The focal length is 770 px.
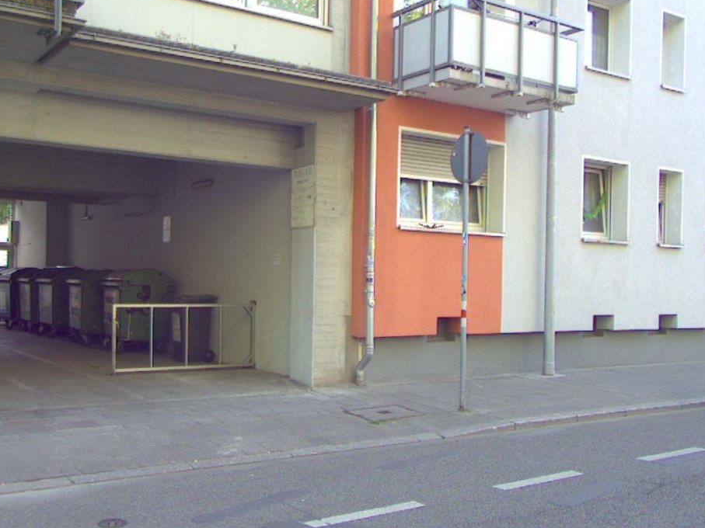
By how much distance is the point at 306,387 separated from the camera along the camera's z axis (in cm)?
985

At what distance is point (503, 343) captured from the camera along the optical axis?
41.2ft

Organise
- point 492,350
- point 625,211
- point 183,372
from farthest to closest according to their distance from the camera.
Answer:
point 625,211 → point 492,350 → point 183,372

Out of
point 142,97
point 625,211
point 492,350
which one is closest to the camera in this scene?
point 142,97

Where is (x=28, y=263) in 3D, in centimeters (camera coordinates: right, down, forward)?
(-764, -1, 1717)

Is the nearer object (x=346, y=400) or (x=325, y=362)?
(x=346, y=400)

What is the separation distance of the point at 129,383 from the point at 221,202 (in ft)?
13.4

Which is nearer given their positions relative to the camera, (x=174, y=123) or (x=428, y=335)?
(x=174, y=123)

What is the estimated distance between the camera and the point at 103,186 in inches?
534

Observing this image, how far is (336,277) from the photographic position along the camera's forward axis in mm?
10371

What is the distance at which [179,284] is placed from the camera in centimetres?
1336

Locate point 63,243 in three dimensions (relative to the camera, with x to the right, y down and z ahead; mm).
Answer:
(-7240, -505, 18326)

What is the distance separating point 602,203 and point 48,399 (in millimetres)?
10301

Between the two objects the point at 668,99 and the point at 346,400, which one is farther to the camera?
the point at 668,99

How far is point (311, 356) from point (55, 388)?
10.9 ft

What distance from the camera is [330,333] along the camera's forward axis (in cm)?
1030

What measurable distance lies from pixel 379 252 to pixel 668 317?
710 centimetres

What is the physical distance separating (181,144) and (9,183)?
5.45 metres

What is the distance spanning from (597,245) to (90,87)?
29.3ft

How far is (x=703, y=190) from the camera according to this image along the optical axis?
1610cm

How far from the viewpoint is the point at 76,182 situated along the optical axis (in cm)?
1318

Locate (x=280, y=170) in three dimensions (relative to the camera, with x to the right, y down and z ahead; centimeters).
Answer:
(-104, -128, 1094)

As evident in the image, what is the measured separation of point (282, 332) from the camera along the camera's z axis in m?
10.9
